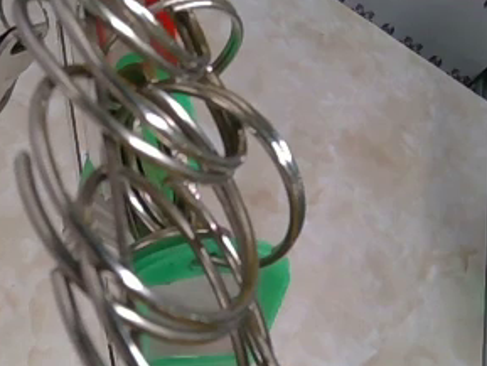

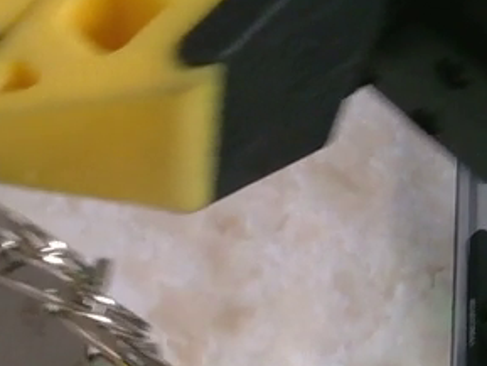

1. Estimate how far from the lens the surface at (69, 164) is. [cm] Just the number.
9.0
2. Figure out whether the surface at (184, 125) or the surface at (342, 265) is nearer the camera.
surface at (184, 125)
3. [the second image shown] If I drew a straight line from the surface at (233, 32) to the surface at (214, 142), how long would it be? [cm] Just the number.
1.8
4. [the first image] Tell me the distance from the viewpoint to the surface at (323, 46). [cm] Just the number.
55.3
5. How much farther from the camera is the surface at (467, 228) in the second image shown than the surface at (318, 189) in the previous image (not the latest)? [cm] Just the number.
11.4
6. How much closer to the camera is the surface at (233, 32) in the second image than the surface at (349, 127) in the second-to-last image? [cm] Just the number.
42.7
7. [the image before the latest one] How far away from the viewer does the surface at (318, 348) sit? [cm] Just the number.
36.7
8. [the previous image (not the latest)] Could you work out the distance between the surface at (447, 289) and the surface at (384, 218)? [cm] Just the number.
6.1
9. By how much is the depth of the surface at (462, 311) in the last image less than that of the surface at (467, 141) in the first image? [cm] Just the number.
8.7
